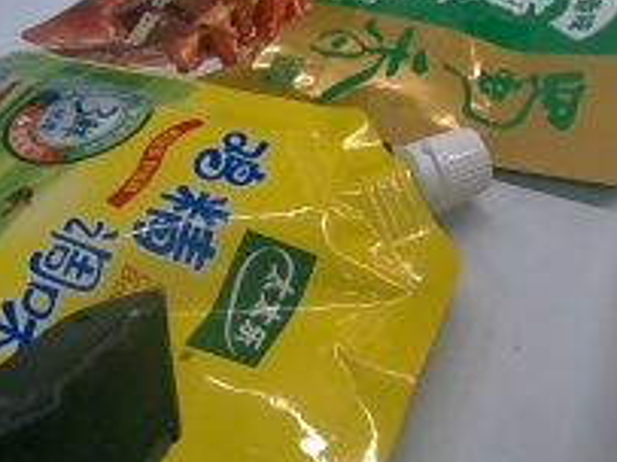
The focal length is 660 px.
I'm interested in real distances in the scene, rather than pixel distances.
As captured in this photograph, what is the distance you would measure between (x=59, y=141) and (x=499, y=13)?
154 mm

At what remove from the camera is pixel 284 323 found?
6.19 inches

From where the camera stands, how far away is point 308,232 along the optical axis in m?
0.169

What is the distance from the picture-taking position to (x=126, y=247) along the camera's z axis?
17.3 centimetres

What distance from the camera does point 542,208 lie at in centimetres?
18.6

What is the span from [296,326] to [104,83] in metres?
0.117

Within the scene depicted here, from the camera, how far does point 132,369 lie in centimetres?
8.0

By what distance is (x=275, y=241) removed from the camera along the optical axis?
0.169 m

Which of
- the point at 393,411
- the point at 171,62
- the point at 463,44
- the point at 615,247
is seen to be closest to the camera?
the point at 393,411

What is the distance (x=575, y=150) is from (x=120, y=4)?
0.631 ft

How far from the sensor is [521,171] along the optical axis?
0.194 metres

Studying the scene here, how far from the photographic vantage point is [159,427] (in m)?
0.086

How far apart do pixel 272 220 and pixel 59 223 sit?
0.054 m

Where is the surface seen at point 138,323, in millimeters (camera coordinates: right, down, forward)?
(-19, 11, 82)

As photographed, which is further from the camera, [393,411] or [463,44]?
[463,44]

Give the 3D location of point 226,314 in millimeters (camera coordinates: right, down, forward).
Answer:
(-18, 20, 161)

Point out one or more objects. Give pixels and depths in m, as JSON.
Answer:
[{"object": "yellow pouch", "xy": [144, 275], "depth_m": 0.169}]

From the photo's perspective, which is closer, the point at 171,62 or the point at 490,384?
the point at 490,384
